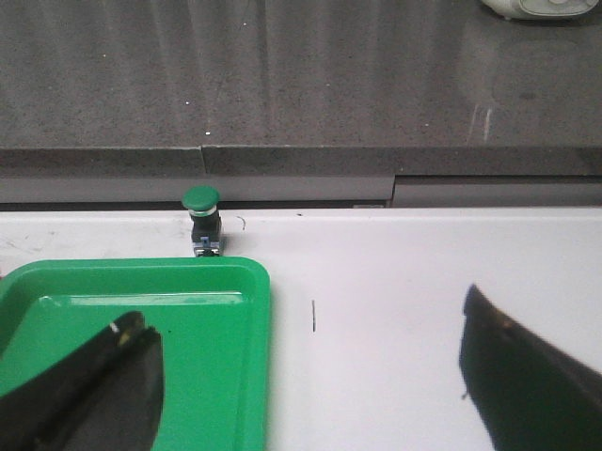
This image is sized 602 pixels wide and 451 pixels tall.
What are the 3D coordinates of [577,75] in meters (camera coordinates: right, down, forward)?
(0.399, -0.199, 0.669)

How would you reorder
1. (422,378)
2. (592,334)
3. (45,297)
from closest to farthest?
(422,378) < (592,334) < (45,297)

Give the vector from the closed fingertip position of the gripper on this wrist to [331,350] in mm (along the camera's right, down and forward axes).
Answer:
(28, 92, 306)

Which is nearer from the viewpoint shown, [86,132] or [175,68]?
[86,132]

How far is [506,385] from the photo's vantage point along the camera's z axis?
93 mm

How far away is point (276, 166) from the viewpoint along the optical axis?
53.7 centimetres

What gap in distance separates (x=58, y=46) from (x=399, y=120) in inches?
22.47

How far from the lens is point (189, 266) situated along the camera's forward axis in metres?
0.46

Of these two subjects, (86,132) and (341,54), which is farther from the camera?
(341,54)

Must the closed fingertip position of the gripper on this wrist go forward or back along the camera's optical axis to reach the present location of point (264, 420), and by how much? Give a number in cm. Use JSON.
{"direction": "forward", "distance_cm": 25.6}

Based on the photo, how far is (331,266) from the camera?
1.653 ft

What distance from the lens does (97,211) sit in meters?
0.58

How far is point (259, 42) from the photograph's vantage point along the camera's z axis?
30.52 inches

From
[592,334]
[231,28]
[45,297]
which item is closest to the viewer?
[592,334]

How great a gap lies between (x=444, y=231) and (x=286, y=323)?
0.23m

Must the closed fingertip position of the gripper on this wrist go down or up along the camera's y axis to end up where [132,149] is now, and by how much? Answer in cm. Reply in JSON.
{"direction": "up", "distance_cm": 10.4}

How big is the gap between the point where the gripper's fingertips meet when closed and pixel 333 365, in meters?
0.31

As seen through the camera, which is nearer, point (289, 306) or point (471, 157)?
point (289, 306)

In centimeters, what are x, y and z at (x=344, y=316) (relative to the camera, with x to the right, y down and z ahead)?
(4.6, 9.9, 45.2)

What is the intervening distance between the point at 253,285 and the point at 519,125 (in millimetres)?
367

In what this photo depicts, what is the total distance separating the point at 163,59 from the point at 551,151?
21.82 inches

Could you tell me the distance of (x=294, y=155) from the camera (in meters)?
0.53

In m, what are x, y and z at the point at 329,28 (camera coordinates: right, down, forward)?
(0.057, -0.332, 0.830)

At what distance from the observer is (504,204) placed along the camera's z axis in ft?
1.92

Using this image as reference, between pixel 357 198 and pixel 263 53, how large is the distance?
31.0 cm

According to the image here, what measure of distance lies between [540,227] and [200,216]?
1.288 feet

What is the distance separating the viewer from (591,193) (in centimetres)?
57.2
